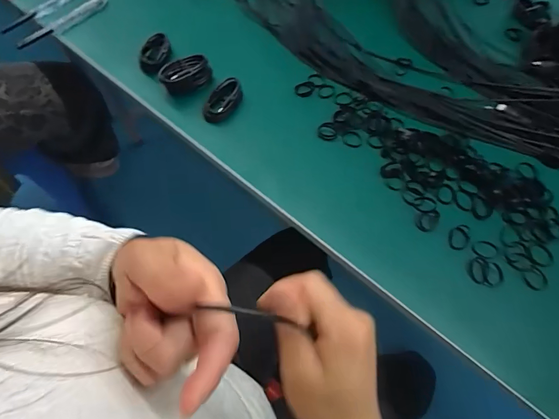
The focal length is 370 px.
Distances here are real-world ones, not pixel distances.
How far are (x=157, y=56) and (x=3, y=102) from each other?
37.0cm

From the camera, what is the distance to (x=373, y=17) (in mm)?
700

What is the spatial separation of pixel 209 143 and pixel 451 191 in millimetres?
336

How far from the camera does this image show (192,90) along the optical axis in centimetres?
55.9

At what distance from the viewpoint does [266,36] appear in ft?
1.997

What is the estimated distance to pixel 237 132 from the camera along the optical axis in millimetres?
549

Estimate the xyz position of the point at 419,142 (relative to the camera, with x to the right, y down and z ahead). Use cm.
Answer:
(18.9, -9.0, 49.9)

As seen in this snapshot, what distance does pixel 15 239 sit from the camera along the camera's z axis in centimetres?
31.5

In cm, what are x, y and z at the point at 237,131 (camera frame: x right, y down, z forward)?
(-6.2, -11.7, 55.0)

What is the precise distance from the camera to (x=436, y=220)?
445mm

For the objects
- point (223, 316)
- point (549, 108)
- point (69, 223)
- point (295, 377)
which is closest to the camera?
point (223, 316)

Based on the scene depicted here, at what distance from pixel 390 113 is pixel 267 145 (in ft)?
0.591

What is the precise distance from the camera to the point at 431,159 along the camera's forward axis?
488 mm

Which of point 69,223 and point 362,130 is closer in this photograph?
point 69,223

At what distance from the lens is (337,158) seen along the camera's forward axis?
504 millimetres

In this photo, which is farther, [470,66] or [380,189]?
[470,66]

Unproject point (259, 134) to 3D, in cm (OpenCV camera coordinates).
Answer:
(-2.9, -11.1, 54.1)

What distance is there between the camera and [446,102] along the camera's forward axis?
0.530m

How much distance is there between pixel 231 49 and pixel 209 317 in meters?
0.531

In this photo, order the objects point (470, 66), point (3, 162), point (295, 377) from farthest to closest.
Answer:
point (3, 162) > point (470, 66) > point (295, 377)

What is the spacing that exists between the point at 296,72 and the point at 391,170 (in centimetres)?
22.0

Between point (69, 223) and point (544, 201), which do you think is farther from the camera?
point (544, 201)
